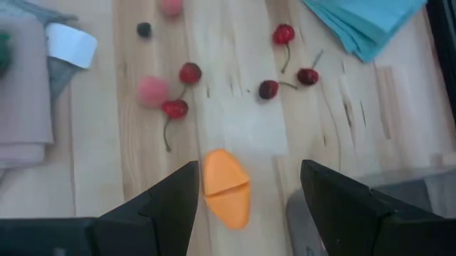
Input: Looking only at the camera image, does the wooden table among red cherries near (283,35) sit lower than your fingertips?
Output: no
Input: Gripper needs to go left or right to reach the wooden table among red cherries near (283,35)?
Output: right
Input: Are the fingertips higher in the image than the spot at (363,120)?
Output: no
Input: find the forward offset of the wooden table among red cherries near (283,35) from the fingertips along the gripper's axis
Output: roughly 7.2 inches
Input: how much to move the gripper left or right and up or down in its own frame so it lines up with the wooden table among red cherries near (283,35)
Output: right: 2.0 inches; up: 2.5 inches
